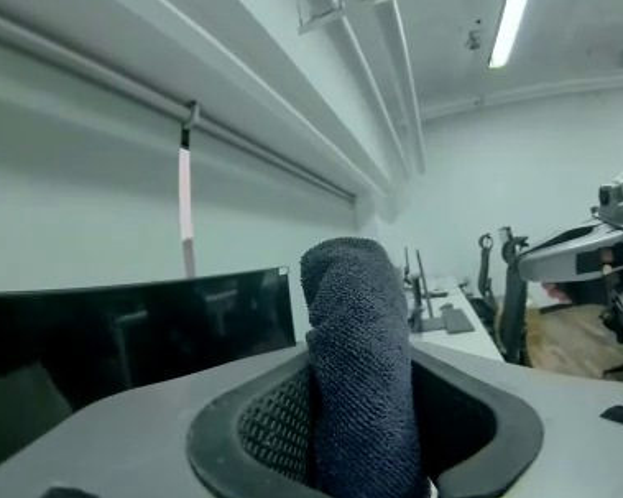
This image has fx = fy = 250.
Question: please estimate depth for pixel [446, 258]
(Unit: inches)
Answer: 111.8 inches

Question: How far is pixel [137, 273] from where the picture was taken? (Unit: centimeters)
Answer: 60.6 centimeters

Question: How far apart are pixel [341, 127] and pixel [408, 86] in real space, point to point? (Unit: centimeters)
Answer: 49.7 centimeters

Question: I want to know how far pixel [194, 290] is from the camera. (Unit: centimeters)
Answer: 28.1 centimeters

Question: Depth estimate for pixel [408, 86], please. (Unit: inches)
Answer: 42.9 inches

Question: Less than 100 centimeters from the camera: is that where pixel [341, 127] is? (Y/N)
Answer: N

